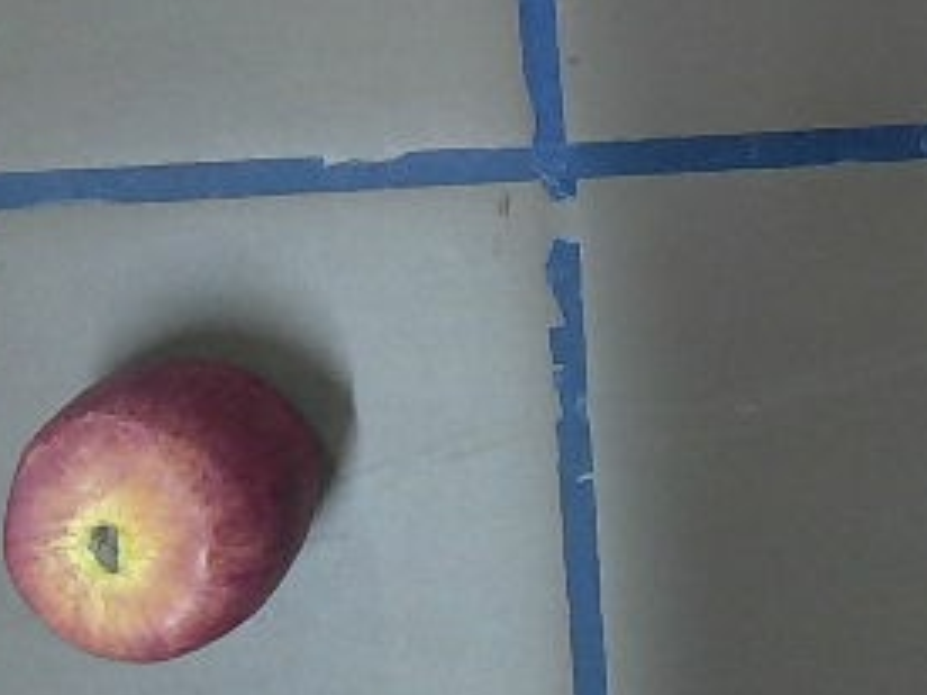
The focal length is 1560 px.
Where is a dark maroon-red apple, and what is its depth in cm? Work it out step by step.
Position in the image: (163, 494)
Opposite edges: (46, 623), (277, 391)
Apparent size = √((277 − 46)² + (623 − 391)²) = 327 px
Physical size ≈ 8.3 cm
Distance = focal length × physical size / apparent size = 1560 × 8.3 / 327 = 39.6 cm
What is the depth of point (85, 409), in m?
0.39
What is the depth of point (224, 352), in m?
0.44
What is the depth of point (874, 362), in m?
0.45
